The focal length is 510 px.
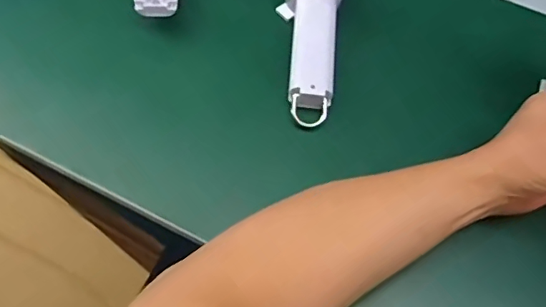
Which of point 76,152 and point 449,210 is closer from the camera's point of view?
point 449,210

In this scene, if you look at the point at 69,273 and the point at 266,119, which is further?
the point at 266,119

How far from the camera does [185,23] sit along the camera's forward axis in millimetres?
560

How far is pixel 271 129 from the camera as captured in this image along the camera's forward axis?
0.59 meters

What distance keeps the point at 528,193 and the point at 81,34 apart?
18.38 inches

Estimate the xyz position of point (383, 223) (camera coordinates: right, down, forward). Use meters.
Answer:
(0.082, 0.052, 0.371)

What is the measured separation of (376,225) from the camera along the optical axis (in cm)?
37.1

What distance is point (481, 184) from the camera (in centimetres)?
37.7

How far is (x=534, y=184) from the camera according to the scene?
364mm

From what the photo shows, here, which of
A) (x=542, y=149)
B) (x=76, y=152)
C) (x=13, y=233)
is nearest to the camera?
(x=542, y=149)

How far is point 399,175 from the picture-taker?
38.3cm

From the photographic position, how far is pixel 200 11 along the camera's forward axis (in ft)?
1.82

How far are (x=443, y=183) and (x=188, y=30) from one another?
13.01 inches

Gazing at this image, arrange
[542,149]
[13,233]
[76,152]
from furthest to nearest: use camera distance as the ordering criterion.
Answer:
[76,152] > [13,233] > [542,149]

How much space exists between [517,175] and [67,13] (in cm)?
47.6

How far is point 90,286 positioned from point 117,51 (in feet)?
0.80

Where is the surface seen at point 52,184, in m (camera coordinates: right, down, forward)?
(-0.215, 0.030, 0.521)

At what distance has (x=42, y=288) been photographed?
1.647 feet

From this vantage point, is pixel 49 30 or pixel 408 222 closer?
pixel 408 222

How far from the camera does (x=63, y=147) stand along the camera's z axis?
54.5cm

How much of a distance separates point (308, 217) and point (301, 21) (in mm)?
218

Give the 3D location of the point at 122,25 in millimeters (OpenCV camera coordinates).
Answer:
(-163, -139, 560)
